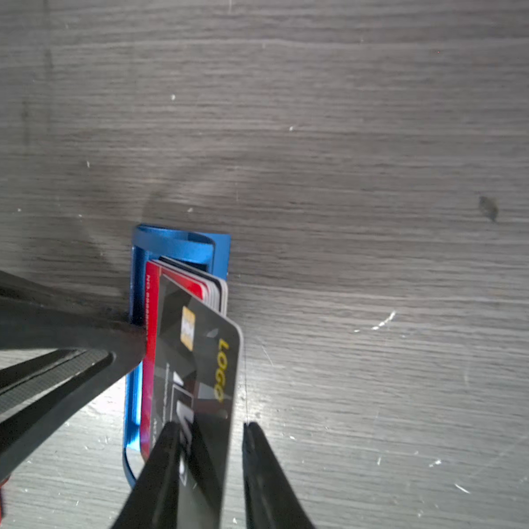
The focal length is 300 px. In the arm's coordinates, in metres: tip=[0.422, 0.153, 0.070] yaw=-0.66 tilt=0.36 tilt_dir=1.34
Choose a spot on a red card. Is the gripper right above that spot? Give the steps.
Red card: at (151, 365)
Going straight down, the gripper lands at: (223, 435)
Offset right in the image ≈ -0.034 m
Offset up in the image ≈ 0.009 m
Image right, in the arm's axes = (cos(yaw), sin(yaw)) = (cos(-0.66), sin(-0.66)) = (0.790, -0.613)
Image up, in the arm's axes = (-sin(yaw), cos(yaw)) = (0.613, 0.790)
Move = offset right · image right + offset up · image up = -0.034 · (0.790, -0.613) + 0.009 · (0.613, 0.790) = (-0.021, 0.028) m
Target = tip + move = (0.422, 0.153) + (-0.021, 0.028) = (0.401, 0.181) m
Length of the move = √((-0.021)² + 0.028²) = 0.035 m
Lined up (within 0.02 m)? 0.035 ≥ 0.02, so no
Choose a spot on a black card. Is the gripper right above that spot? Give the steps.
Black card: at (199, 365)
Going straight down, the gripper lands at: (223, 435)
Offset right in the image ≈ -0.007 m
Offset up in the image ≈ 0.022 m
Image right, in the arm's axes = (cos(yaw), sin(yaw)) = (cos(-0.66), sin(-0.66)) = (0.790, -0.613)
Image up, in the arm's axes = (-sin(yaw), cos(yaw)) = (0.613, 0.790)
Move = offset right · image right + offset up · image up = -0.007 · (0.790, -0.613) + 0.022 · (0.613, 0.790) = (0.008, 0.022) m
Target = tip + move = (0.422, 0.153) + (0.008, 0.022) = (0.430, 0.175) m
Length of the move = √(0.008² + 0.022²) = 0.023 m
Lined up (within 0.02 m)? 0.023 ≥ 0.02, so no
